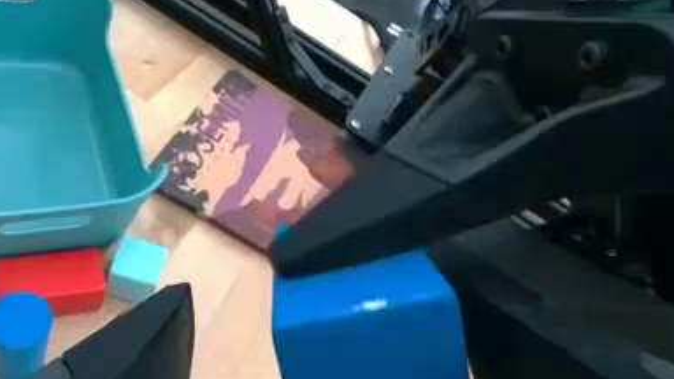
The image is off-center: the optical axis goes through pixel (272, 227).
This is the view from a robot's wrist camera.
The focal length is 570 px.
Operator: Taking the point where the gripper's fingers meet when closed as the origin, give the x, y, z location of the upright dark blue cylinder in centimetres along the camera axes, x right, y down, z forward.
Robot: [-13.6, 3.7, 17.3]
